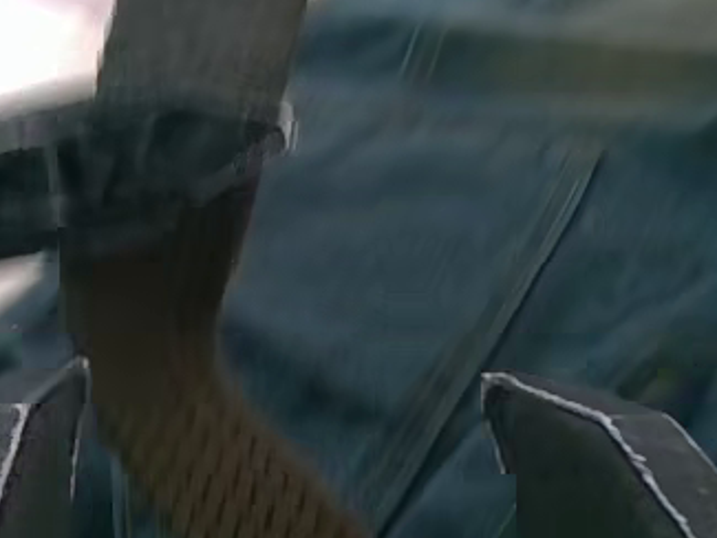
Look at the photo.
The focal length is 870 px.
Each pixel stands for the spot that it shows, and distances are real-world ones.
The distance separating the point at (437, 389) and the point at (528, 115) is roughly 0.13 m.
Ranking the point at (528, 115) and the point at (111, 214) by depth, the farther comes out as the point at (528, 115).
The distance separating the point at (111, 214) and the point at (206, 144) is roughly 0.02 m.
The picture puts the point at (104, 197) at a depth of 0.14 m.
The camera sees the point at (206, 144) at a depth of 0.14 m.
